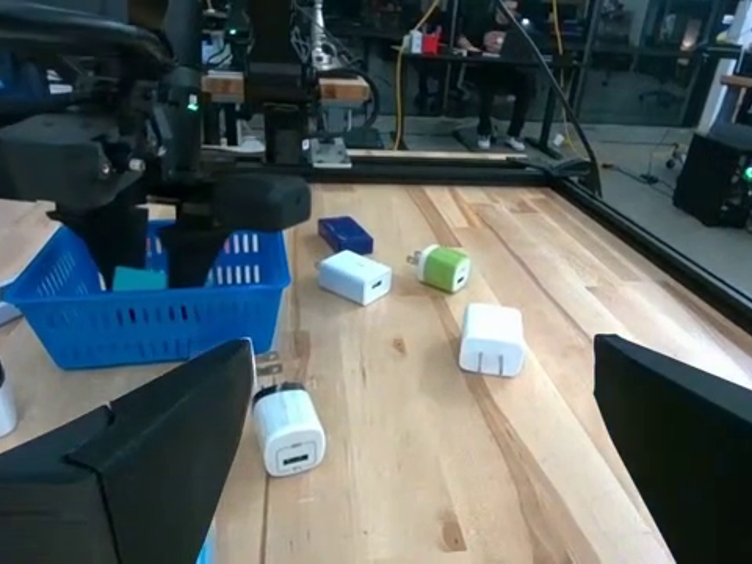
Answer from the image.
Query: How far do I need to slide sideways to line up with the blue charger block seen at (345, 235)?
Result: left: 2.0 inches
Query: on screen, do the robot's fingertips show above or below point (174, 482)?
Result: above
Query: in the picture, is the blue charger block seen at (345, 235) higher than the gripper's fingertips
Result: yes
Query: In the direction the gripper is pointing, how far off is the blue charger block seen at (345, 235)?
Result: 14.4 inches
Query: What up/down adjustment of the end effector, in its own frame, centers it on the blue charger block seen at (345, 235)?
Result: down: 3.0 inches
